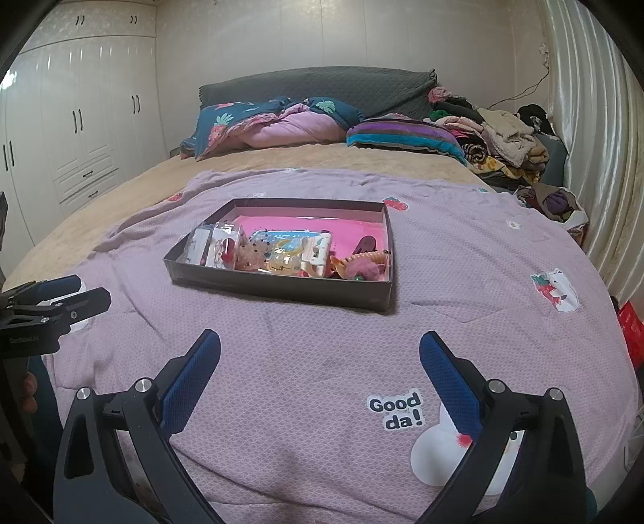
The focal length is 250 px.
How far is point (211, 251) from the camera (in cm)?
31.6
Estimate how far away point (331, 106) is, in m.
1.189
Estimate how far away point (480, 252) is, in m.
0.337
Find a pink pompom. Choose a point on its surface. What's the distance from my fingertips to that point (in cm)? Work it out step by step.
Where the fingertips would meet: at (322, 333), depth ~ 12.9 cm
Pink pompom: at (361, 266), depth ~ 27.4 cm
Forward = object depth - fingertip depth = 27.4 - 12.9 = 14.5 cm
Right of the fingertips ~ 4.5 cm
Down from the fingertips ~ -3.4 cm
Straight-line distance = sqrt(forward**2 + right**2 + down**2) = sqrt(14.5**2 + 4.5**2 + (-3.4)**2) = 15.6 cm
